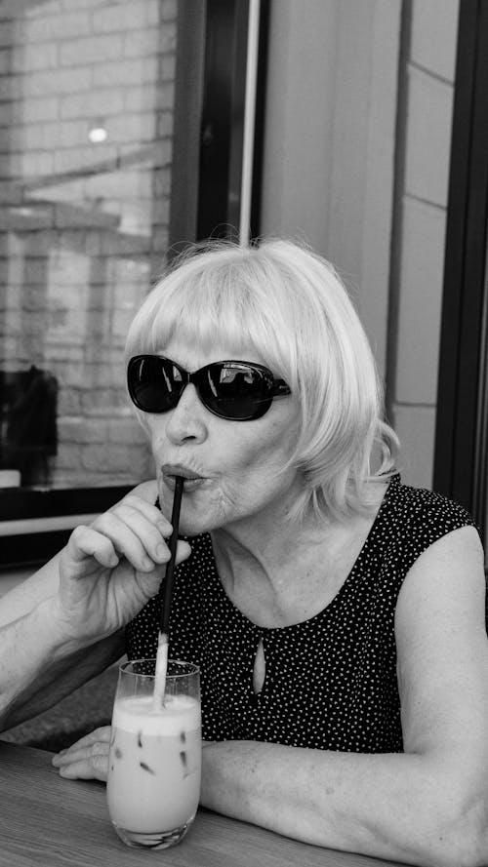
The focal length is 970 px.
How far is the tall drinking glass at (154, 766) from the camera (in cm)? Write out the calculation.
Edges: (154, 660), (145, 848)
Actual size ≈ 17.6 cm
Size in pixels = √((154 − 145)² + (848 − 660)²) = 188 px
Distance from the camera = focal length × actual size ÷ size in pixels = 970 × 17.6 ÷ 188 = 90.8 cm
